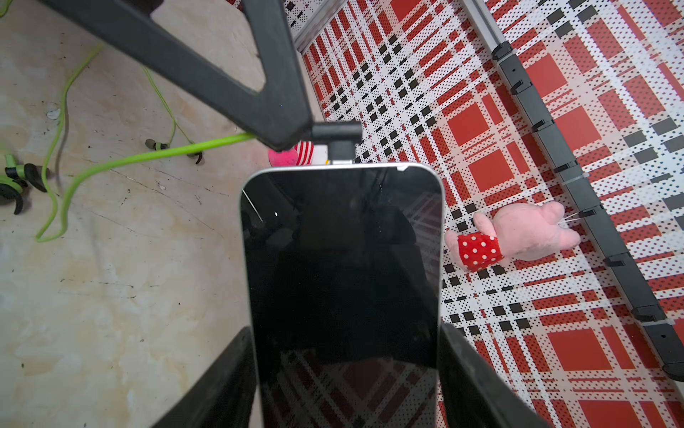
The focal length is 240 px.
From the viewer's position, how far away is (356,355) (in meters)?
0.087

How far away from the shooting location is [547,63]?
18.76 inches

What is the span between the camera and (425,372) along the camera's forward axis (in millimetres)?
89

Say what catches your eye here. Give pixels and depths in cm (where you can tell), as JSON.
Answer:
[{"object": "phone", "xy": [342, 266], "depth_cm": 8.2}, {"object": "green cable", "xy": [147, 157]}, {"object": "black plug", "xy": [338, 142], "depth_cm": 8.3}, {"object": "tabletop", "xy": [110, 277], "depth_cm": 25.2}]

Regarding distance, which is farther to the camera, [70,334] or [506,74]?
[506,74]

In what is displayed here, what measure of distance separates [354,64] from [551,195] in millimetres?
607

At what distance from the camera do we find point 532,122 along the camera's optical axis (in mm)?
457

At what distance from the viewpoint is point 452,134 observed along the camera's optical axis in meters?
0.587

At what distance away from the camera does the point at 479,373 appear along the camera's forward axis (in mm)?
69

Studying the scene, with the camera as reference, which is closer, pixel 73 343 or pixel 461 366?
pixel 461 366

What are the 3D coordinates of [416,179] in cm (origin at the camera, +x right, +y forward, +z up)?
(2.4, 7.9, 0.9)

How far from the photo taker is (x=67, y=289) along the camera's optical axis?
0.227 m

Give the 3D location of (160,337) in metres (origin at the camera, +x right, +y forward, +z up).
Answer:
(-0.204, 0.264, -0.131)

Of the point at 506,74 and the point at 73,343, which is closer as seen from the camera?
the point at 73,343

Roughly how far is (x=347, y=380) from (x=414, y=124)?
64.5cm

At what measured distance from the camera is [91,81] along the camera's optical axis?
304 mm

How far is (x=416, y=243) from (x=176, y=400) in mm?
322

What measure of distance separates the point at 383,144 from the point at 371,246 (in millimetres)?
653
